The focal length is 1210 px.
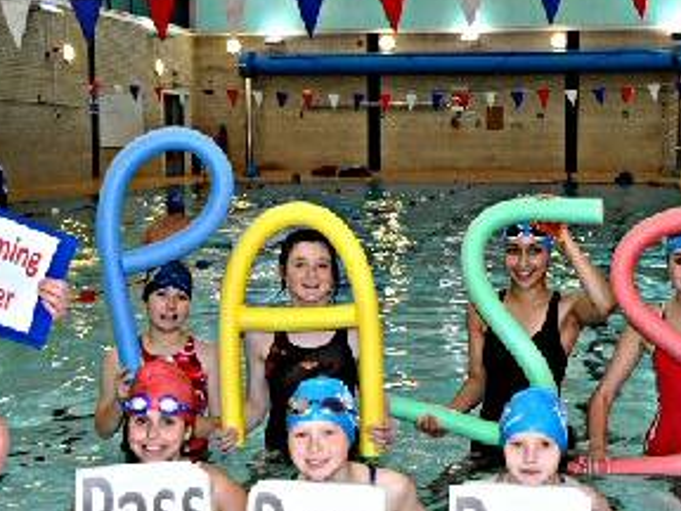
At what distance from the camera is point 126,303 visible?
4184 mm

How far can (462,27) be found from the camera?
105 feet

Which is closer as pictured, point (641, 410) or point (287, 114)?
point (641, 410)

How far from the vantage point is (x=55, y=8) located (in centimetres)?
2628

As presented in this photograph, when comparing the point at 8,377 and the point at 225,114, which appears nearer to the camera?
the point at 8,377

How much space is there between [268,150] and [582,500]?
31.7 m

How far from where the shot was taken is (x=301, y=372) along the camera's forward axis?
457 cm

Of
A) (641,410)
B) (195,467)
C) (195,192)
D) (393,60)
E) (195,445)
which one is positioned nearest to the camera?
(195,467)

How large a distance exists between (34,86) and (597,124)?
1493 cm

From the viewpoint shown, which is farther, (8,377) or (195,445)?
(8,377)

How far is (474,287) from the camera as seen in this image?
4.14 m

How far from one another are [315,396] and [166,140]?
1108 mm

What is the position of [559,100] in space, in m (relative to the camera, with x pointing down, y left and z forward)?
(-4.19, -5.92, 32.63)

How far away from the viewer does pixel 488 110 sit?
33270mm

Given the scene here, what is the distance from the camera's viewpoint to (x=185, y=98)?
34.1 metres

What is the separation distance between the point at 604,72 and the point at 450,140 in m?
4.80

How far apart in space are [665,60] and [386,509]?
1118 inches

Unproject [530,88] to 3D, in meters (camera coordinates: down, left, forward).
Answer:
(-4.47, -5.11, 32.44)

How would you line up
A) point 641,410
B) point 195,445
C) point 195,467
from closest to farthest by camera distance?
point 195,467, point 195,445, point 641,410

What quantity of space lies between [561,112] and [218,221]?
29.4m

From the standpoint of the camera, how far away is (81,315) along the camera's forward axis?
9.94m

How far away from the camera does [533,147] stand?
33.2m

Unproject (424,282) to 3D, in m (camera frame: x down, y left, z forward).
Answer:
(0.27, -0.82, 11.72)
